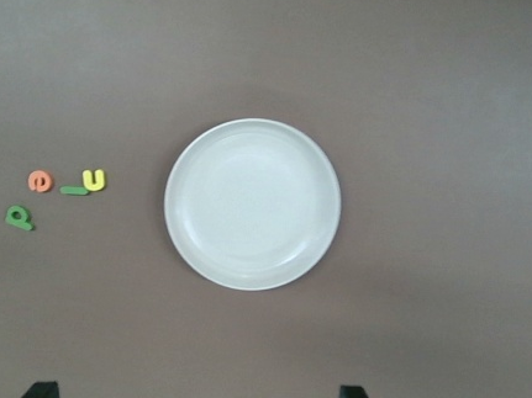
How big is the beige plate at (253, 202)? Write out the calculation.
Real span ≈ 20.2 cm
Edges: (163, 204), (341, 204)
Apparent span = 341 - 163 = 178 px
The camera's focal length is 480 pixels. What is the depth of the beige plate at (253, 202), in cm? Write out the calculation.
Distance from the camera = focal length × real span / apparent span = 480 × 20.2 / 178 = 54.5 cm
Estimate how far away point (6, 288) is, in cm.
59.3
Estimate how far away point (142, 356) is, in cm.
60.8
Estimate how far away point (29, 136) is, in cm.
55.7
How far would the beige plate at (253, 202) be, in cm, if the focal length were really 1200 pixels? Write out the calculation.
Distance from the camera = focal length × real span / apparent span = 1200 × 20.2 / 178 = 136.2 cm
